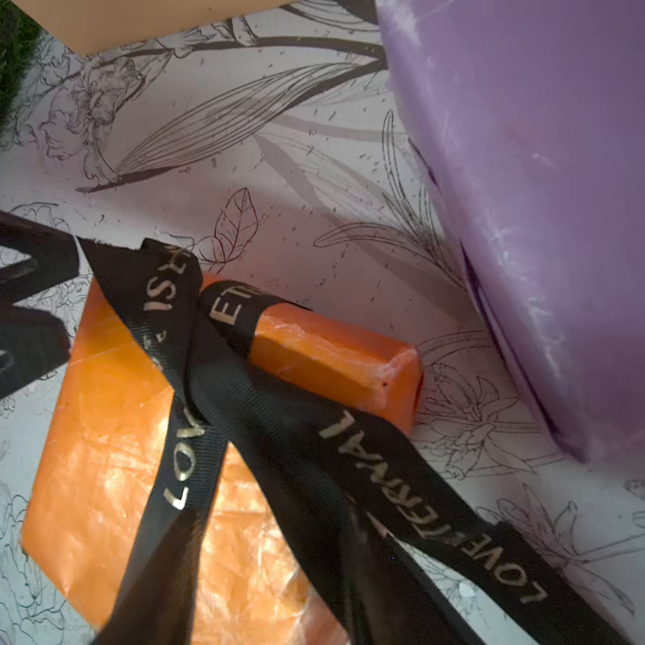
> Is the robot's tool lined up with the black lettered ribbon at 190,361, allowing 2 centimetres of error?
no
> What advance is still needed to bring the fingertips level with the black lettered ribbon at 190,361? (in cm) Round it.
3 centimetres ahead.
